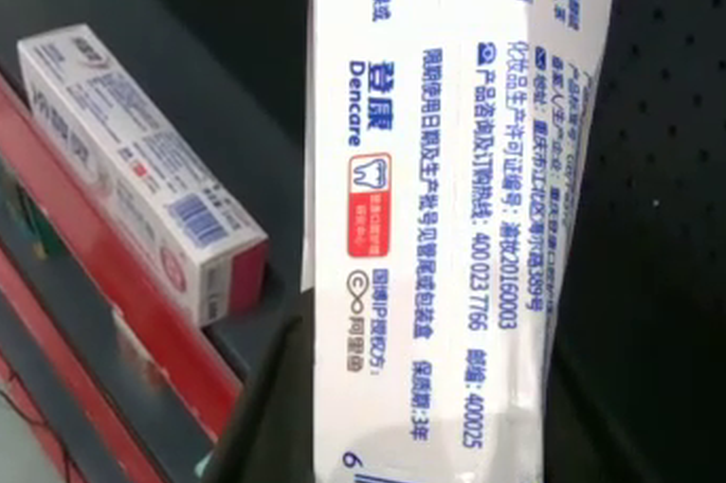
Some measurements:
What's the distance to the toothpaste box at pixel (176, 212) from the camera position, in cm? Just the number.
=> 35.5
